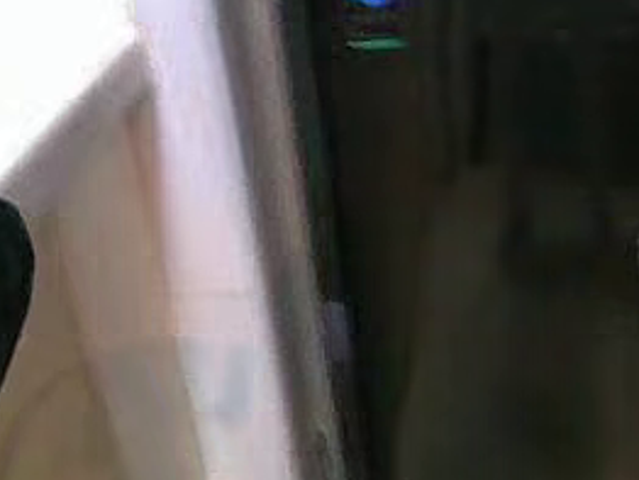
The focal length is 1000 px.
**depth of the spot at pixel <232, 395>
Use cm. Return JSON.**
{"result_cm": 84.1}

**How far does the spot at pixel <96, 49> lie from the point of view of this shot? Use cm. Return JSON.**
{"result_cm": 64.5}

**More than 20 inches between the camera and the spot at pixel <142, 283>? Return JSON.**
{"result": true}

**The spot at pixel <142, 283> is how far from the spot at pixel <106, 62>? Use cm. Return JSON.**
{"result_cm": 17.6}

